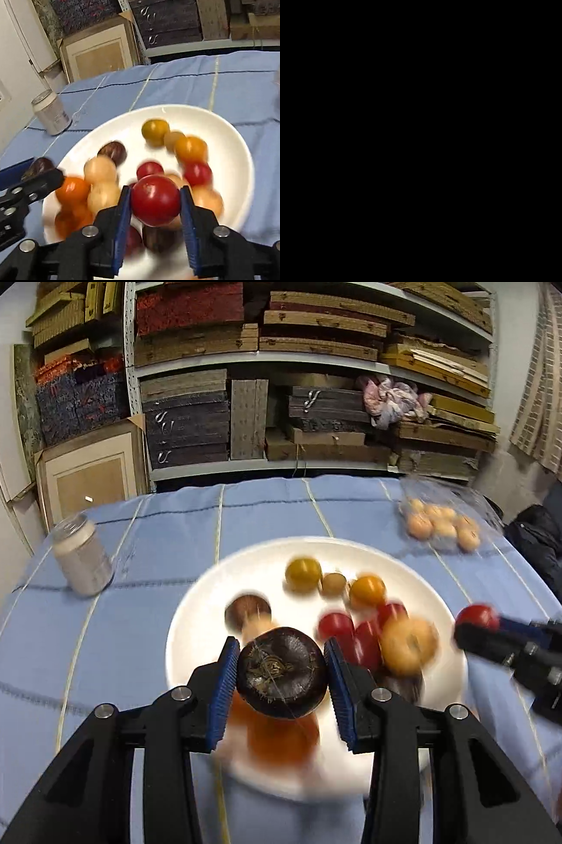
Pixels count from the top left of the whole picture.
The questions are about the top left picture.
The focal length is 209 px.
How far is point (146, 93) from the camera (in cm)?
43.0
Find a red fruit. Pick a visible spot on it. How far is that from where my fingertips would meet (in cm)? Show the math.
Where the fingertips would meet: at (156, 198), depth ≈ 12.9 cm
Red fruit: at (155, 201), depth ≈ 11.0 cm
Forward = object depth − fingertip depth = 11.0 − 12.9 = -1.9 cm
Right of the fingertips ≈ -0.1 cm
Down from the fingertips ≈ -0.4 cm
Straight-line distance = √(forward² + right² + down²) = √((-1.9)² + (-0.1)² + (-0.4)²) = 1.9 cm
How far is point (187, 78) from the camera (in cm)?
42.3
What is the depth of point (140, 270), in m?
0.170
